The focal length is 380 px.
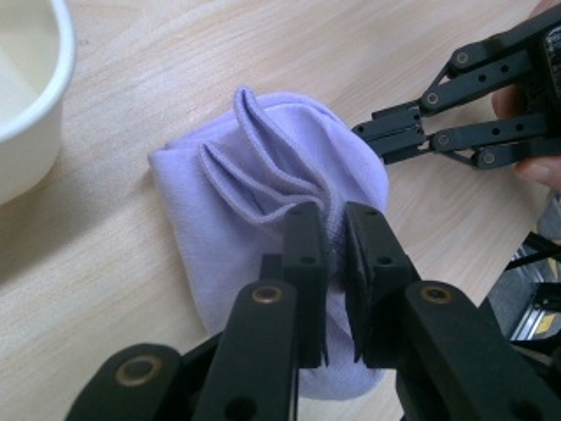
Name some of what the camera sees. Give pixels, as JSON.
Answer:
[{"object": "cloth", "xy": [230, 200]}]

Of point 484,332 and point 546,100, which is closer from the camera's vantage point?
point 484,332

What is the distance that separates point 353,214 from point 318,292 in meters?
0.030

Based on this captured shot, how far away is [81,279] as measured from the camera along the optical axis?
0.473ft

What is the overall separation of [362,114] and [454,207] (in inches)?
3.53

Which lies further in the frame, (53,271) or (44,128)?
(53,271)

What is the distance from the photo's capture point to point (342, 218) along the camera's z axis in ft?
0.357

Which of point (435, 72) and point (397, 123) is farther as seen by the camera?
point (435, 72)

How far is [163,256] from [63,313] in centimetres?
4.0

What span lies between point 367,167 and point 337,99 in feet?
0.195

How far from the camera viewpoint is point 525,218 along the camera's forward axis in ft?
0.913

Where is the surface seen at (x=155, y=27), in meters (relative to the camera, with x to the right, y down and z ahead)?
(-0.055, -0.081, 0.169)

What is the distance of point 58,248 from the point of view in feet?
0.466

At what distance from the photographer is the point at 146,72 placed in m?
0.165

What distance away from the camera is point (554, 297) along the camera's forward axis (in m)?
1.131

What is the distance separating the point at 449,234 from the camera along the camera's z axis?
0.784ft

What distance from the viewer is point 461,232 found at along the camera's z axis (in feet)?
0.801

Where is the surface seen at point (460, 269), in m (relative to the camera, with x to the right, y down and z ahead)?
(0.115, 0.038, 0.239)
